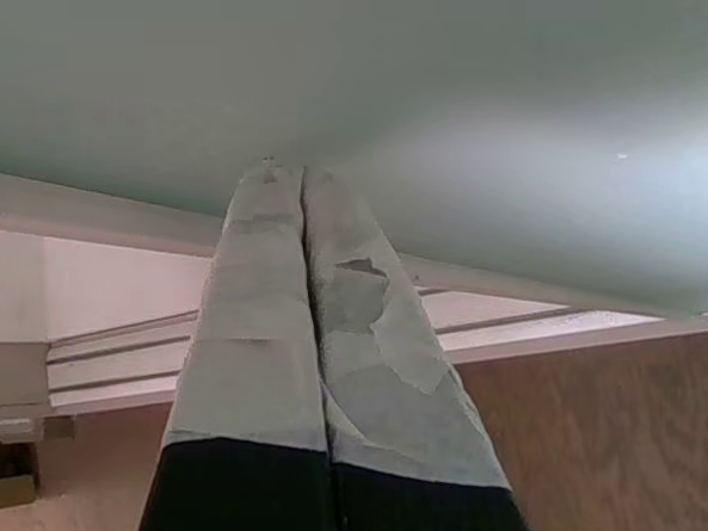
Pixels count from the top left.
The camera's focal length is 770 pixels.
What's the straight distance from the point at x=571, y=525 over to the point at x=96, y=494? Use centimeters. roughly 64.8 cm
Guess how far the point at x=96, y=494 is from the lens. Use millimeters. Depth: 1077 mm.
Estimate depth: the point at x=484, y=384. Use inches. I'd estimate 32.8 in.
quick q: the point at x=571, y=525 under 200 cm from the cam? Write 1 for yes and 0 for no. 1
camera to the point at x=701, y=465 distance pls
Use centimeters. Maybe 74.2 cm.
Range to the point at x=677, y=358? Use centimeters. Roughly 76.0 cm.
